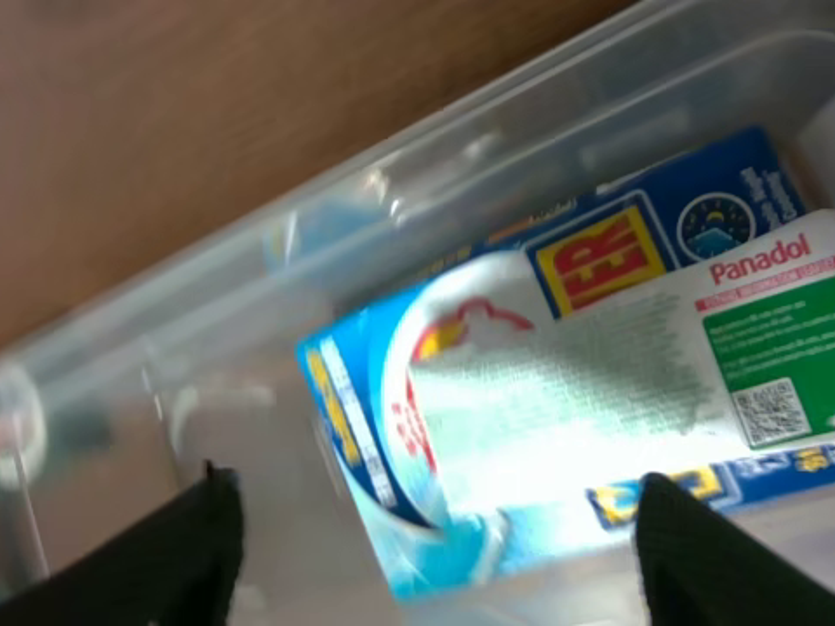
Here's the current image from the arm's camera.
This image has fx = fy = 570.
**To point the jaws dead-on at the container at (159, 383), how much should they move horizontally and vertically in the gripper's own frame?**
Left: 14.5 centimetres / down: 8.3 centimetres

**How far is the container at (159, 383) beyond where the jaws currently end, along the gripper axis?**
17.4 centimetres

